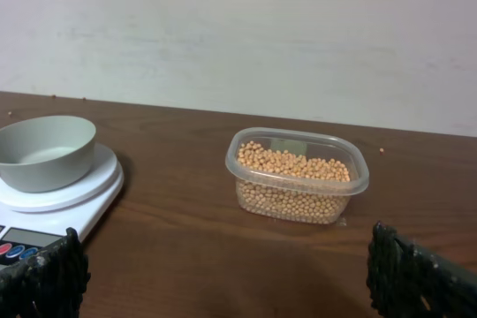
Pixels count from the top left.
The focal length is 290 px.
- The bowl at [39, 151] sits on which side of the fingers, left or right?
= left
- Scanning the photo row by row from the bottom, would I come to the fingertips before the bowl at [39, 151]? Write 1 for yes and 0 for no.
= 1
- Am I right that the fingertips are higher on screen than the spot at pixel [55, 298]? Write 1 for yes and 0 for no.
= 1
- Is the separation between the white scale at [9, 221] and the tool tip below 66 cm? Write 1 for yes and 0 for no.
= 1
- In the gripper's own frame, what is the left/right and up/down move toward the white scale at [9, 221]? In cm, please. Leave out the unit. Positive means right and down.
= (-22.3, 11.3)
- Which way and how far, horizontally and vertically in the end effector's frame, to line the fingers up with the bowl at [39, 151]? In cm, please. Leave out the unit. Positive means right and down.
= (-24.0, 7.6)
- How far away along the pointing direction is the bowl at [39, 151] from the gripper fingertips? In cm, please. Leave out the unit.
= 26.7
